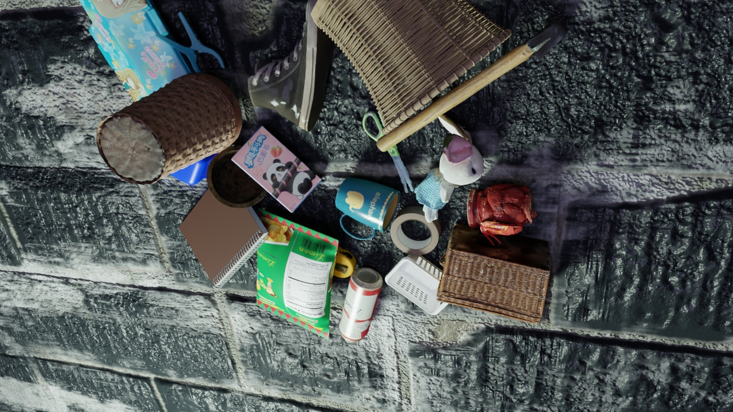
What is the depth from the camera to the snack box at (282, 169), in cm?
100.5
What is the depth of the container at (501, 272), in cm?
95.8
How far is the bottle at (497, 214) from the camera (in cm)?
90.8
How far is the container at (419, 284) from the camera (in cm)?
105.2
